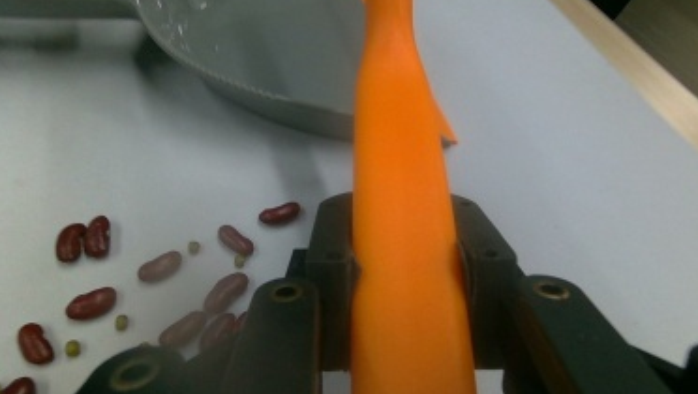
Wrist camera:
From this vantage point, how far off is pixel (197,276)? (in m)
0.150 m.

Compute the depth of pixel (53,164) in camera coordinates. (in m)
0.170 m.

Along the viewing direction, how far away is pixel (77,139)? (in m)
0.180 m.

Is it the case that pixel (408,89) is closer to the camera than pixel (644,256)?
Yep.

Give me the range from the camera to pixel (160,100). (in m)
0.202 m.

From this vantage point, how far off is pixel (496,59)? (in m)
0.280 m.

